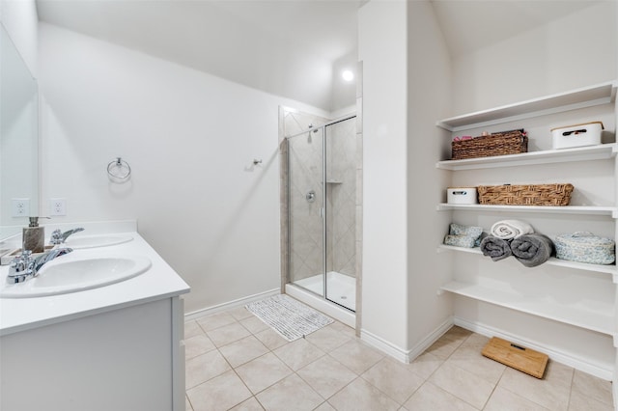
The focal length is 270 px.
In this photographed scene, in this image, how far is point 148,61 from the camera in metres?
2.11

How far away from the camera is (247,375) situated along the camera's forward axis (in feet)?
5.52

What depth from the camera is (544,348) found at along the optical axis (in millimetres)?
1851

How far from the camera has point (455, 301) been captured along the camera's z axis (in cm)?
230

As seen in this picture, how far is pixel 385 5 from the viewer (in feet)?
6.07

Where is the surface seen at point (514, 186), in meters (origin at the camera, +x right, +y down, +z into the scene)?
(1.35, -0.12, 1.76)

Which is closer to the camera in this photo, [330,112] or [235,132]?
[235,132]

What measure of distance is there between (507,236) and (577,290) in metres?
0.54

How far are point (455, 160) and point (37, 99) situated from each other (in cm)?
285

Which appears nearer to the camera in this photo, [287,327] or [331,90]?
[287,327]

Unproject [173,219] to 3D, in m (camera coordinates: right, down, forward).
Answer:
(-1.15, 0.12, 2.27)

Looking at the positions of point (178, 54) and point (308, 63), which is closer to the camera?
point (178, 54)

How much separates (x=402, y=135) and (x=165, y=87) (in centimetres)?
190

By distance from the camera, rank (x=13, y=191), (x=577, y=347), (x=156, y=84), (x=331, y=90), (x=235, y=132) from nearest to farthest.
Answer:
(x=13, y=191) → (x=577, y=347) → (x=156, y=84) → (x=235, y=132) → (x=331, y=90)

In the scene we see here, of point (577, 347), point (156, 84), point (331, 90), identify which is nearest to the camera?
point (577, 347)

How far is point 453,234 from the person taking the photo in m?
2.16

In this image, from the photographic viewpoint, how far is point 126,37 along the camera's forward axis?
6.52 feet

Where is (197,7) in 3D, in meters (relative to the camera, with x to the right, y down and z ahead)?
(-0.86, -1.53, 2.08)

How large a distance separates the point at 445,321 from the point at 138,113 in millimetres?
2955

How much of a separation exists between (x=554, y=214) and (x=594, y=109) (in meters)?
0.67

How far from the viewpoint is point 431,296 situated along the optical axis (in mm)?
2018

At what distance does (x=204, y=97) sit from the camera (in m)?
2.39

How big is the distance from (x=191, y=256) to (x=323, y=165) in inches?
60.0
